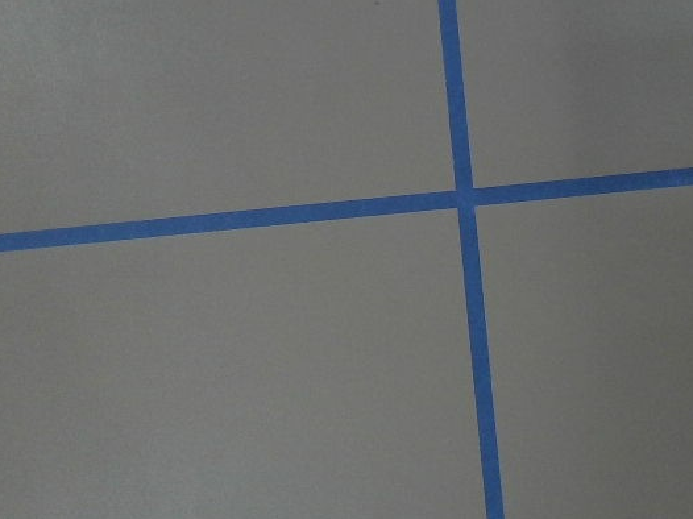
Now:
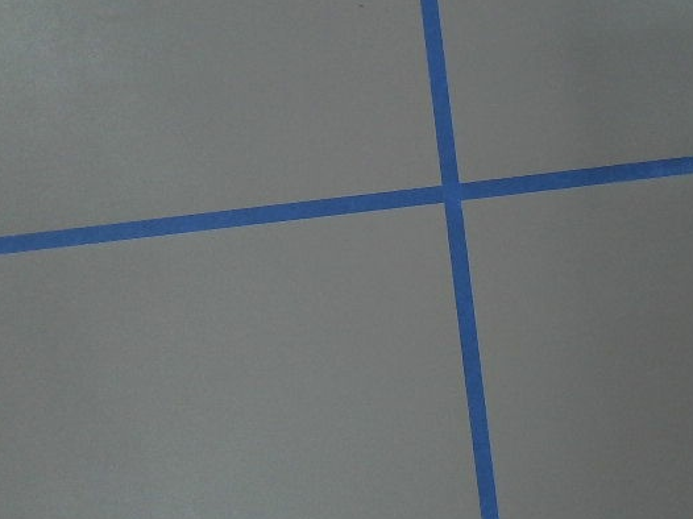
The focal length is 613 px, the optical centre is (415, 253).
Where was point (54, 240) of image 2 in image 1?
[55, 238]
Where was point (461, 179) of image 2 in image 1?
[475, 185]
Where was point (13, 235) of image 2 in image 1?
[13, 231]
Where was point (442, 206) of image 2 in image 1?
[455, 211]
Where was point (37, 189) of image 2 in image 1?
[38, 184]
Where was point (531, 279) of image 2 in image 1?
[544, 288]
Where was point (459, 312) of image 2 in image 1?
[470, 320]
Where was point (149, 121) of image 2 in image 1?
[155, 118]
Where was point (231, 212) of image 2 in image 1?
[238, 213]
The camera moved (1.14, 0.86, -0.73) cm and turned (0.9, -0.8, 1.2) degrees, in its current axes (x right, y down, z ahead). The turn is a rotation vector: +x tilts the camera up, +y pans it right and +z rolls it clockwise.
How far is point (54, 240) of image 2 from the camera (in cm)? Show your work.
Match in image 1: (55, 238)
Lens distortion: small
With the camera's turn undone = (55, 238) rotated by (-0.9, 0.8, -1.2) degrees = (66, 255)
Shift in y = 255 - 240 = 15 px
Pixels from centre = 255 - 253 = 2 px
Depth = (focal length * move down - pixels from centre * move ahead) / shift = (613 * 0.86 - 2 * (-0.73)) / 15 = (527.18 - (-1.46)) / 15 = 528.64 / 15 = 35.2 cm
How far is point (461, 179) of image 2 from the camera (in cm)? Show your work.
Match in image 1: (475, 185)
Lens distortion: small
With the camera's turn undone = (475, 185) rotated by (-0.9, 0.8, -1.2) degrees = (482, 193)
Shift in x = 482 - 461 = 21 px
Pixels from centre = 482 - 415 = 67 px
Depth = (focal length * move right - pixels from centre * move ahead) / shift = (613 * 1.14 - 67 * (-0.73)) / 21 = (698.82 - (-48.91)) / 21 = 747.73 / 21 = 35.6 cm
